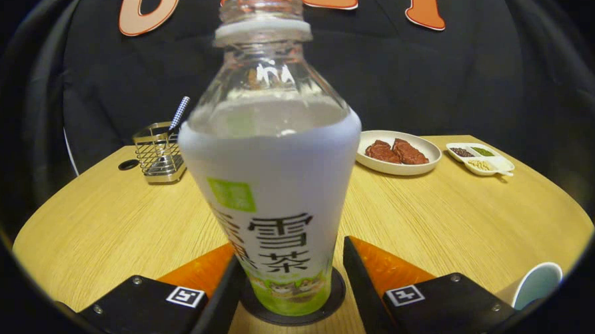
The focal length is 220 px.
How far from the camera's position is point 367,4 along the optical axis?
38.8 centimetres

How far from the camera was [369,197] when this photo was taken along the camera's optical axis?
280 millimetres

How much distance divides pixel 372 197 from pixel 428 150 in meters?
0.211

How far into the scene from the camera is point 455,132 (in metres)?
0.593

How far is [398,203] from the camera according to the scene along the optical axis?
10.36 inches

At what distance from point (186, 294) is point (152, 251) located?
6.62 inches

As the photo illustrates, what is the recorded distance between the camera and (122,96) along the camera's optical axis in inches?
18.88

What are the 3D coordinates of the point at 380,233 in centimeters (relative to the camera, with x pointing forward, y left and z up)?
(21.8, -9.0, -8.5)

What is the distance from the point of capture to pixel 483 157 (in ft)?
1.148

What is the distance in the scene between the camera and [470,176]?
308mm

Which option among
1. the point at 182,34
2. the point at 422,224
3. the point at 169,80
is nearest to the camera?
the point at 422,224

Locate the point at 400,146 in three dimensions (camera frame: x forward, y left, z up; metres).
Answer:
(0.397, -0.203, 0.045)

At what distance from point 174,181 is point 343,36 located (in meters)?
0.517

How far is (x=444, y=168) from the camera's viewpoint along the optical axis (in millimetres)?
340

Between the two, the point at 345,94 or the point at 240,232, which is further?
the point at 345,94

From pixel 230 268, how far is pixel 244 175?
0.265 ft

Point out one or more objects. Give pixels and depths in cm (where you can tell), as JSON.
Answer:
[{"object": "uncapped clear bottle", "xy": [271, 171]}, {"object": "small dark disc", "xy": [128, 164], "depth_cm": 37.9}, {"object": "dark round coaster", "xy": [338, 297]}, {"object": "wooden table", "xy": [91, 231]}, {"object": "pale cup", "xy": [537, 284]}, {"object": "pen", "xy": [179, 112], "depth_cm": 36.9}]

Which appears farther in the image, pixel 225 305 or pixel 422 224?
pixel 422 224
